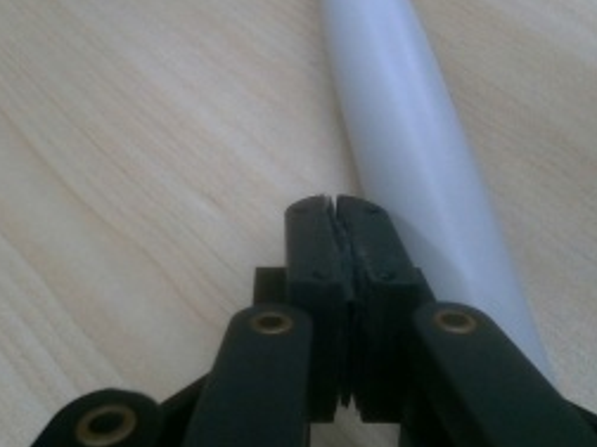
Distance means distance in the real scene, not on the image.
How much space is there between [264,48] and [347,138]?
3.7cm

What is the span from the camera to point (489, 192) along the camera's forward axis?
0.128 metres

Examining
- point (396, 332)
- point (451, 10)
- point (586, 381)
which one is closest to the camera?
point (396, 332)

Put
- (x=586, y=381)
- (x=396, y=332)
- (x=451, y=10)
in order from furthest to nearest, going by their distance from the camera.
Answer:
(x=451, y=10)
(x=586, y=381)
(x=396, y=332)

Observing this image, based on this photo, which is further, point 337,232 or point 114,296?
point 114,296

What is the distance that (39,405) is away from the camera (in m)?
0.112

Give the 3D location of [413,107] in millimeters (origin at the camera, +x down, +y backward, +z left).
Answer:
(-27, -118, -26)

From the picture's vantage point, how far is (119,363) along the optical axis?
0.115m

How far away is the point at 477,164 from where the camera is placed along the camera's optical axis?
0.130m

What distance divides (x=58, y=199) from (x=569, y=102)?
135 millimetres

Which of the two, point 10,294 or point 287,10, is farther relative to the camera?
point 287,10

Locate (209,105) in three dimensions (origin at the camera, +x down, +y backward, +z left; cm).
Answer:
(-3.2, -13.8, 2.4)

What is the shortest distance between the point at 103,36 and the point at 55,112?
1.09 inches

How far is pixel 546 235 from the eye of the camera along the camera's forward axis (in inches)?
4.86

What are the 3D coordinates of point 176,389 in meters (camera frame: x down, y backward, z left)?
(0.036, -0.113, 0.027)

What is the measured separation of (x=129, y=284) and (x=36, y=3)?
9.7cm

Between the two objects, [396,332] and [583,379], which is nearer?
[396,332]

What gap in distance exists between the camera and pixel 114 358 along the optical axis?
116 millimetres

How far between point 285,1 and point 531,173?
85mm

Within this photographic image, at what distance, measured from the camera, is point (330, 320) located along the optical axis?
0.246 ft

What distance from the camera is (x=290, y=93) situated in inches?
5.47

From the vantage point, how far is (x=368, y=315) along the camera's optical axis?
74 mm
